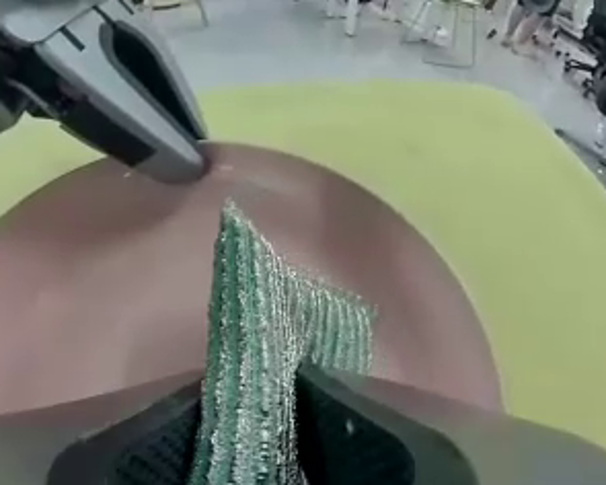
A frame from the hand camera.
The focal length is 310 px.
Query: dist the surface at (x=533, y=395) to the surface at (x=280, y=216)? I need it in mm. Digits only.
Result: 164
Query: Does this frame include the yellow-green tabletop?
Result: Yes.
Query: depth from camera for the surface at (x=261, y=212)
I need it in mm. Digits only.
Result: 153
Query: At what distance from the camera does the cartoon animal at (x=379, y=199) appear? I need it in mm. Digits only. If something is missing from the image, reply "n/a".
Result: n/a
